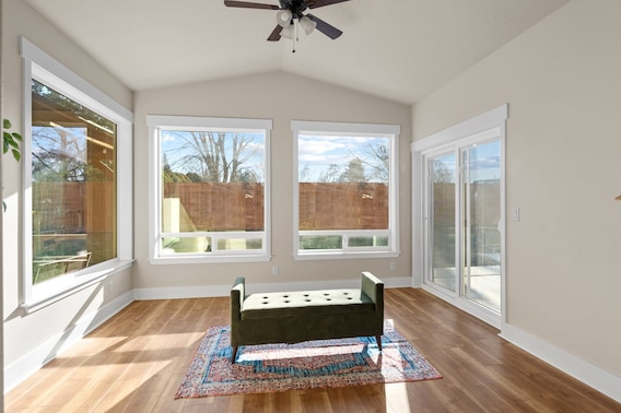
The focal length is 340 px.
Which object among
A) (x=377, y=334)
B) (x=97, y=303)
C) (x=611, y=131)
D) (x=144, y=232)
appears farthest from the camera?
(x=144, y=232)

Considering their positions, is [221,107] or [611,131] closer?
[611,131]

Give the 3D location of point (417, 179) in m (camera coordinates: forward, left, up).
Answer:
(5.17, -1.64, 0.41)

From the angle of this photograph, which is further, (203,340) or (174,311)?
(174,311)

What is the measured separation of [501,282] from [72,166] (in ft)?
14.6

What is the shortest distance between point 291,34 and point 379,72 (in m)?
1.91

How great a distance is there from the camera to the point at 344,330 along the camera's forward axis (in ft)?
9.47

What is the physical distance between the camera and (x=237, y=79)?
4.85 m

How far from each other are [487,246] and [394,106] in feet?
8.36

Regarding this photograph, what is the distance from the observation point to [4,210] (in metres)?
2.40

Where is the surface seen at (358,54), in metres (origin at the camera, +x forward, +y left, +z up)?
(3.94, -0.56, 1.78)

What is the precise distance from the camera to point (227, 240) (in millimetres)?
4883

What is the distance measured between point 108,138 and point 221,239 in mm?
1893

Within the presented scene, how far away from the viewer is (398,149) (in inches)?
205

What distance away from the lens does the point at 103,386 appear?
8.29 ft

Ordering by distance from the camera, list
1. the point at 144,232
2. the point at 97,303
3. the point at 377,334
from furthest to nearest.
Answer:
the point at 144,232
the point at 97,303
the point at 377,334

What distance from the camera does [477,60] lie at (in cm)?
359

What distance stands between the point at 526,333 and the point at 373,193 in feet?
9.07

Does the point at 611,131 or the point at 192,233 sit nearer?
the point at 611,131

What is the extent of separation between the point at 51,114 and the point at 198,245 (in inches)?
91.3

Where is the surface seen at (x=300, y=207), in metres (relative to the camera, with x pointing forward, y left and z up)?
(5.03, 0.15, -0.01)

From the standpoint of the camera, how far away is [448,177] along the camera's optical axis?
452cm

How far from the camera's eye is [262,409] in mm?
2201
